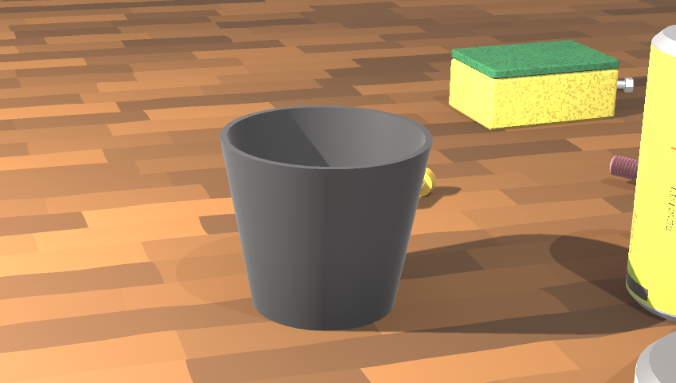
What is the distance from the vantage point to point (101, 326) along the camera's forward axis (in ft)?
1.75

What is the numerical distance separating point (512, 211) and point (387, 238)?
0.17 metres

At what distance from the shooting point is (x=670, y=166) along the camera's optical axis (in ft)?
1.74

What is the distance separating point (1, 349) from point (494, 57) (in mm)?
428

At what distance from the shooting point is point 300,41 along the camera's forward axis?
1.04 m

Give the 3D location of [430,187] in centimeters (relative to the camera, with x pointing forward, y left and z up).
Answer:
(68.9, -5.1, 0.2)

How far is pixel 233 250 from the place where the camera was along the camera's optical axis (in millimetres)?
616

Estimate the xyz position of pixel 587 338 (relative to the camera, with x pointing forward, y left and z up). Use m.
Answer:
(0.533, -0.106, -0.062)

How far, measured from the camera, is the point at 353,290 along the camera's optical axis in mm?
527

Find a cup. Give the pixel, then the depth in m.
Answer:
[324,216], 0.506 m

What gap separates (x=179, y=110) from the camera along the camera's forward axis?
2.763 feet

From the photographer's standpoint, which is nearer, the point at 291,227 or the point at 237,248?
the point at 291,227

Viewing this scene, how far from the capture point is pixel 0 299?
1.830 ft

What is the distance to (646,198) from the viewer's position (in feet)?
1.79

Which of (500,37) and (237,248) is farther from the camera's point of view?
(500,37)

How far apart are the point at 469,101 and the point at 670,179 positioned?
31.3 cm

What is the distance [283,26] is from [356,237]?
0.60 meters

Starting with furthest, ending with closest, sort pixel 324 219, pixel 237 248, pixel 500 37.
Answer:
pixel 500 37, pixel 237 248, pixel 324 219
